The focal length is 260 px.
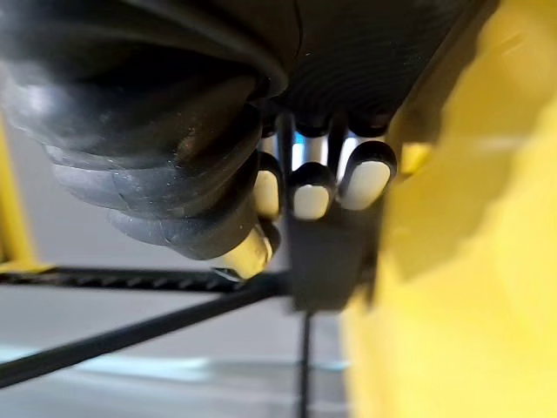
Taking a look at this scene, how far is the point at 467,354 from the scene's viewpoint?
15.6cm

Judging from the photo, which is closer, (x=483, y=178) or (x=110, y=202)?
(x=110, y=202)

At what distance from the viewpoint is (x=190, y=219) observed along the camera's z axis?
0.07m

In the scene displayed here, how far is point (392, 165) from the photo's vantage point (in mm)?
99

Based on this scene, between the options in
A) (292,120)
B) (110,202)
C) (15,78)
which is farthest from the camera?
(292,120)

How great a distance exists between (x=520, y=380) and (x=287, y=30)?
18.9 cm

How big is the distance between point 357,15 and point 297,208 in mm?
69

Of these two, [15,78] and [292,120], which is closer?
[15,78]

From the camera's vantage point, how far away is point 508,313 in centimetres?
13.7

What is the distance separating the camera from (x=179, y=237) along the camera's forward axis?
0.241 feet

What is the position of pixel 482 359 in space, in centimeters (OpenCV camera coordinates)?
(11.8, 7.8, 14.9)

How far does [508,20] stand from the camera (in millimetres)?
115

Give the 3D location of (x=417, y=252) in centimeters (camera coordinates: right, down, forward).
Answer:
(9.6, 2.1, 17.5)

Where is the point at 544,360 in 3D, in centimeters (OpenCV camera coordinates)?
(13.1, 6.7, 12.4)

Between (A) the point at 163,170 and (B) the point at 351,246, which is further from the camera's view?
(B) the point at 351,246

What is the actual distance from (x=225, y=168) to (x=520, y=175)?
14.6 centimetres

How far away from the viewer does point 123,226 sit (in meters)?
0.07

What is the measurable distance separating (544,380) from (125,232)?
19.4 cm

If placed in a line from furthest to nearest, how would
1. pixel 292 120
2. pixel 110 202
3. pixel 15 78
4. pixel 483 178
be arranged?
pixel 483 178 > pixel 292 120 > pixel 110 202 > pixel 15 78

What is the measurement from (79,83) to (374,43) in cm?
7.1

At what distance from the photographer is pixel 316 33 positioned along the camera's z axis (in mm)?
69

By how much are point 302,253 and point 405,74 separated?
102mm

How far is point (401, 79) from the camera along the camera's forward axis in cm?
8.5
